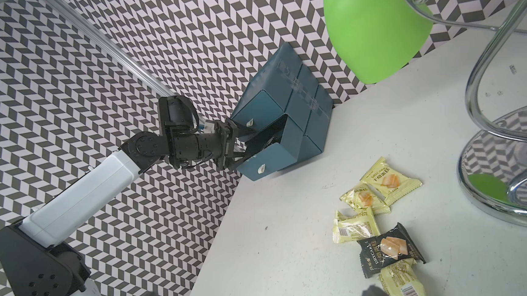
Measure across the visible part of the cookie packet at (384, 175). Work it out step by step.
Real span ≈ 7.0 cm
Edges: (373, 165), (405, 194)
Span in the image = √((405 − 373)² + (194 − 165)²) = 43 px
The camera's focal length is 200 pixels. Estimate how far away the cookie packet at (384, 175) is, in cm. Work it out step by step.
Distance = focal length × real span ÷ span in the image = 200 × 7.0 ÷ 43 = 32.6 cm
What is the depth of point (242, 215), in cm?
67.5
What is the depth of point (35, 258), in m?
0.325
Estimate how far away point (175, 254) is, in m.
0.804
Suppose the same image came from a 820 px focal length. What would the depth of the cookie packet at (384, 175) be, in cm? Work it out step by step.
Distance = focal length × real span ÷ span in the image = 820 × 7.0 ÷ 43 = 133.5 cm
